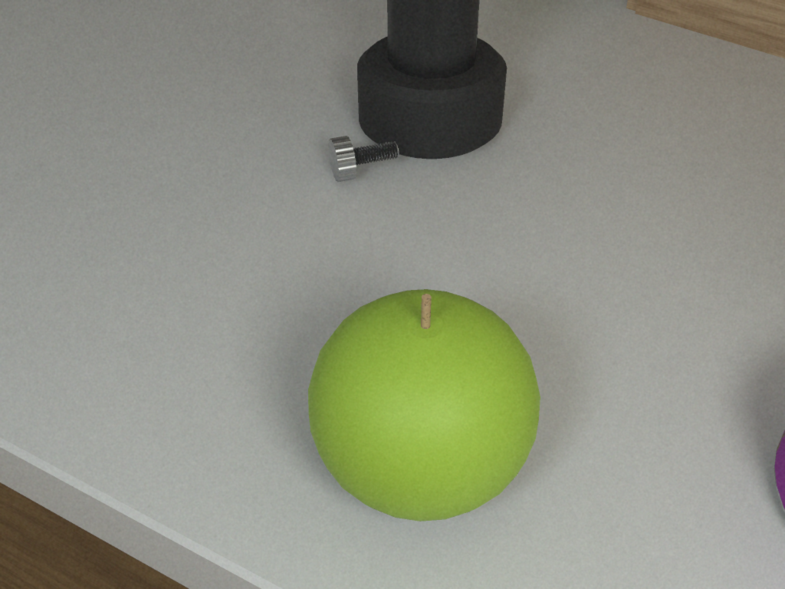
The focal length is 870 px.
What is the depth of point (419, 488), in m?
0.222
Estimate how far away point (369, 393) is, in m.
0.221
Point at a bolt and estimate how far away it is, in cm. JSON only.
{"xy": [351, 156], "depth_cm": 37.5}
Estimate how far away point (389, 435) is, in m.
0.219
